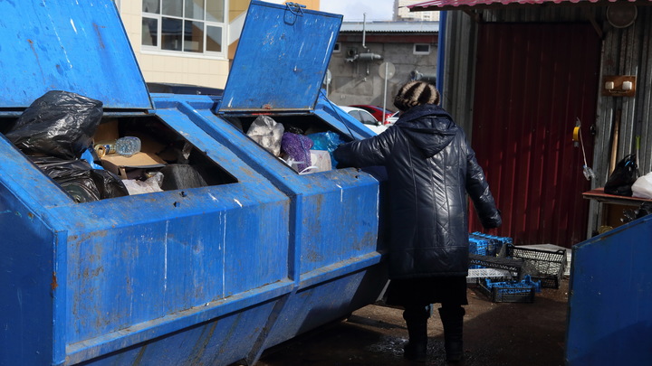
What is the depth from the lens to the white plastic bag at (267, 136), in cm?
435.2
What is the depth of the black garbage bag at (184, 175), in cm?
369.3
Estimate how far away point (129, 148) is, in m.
3.88
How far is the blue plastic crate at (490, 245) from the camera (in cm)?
632.4
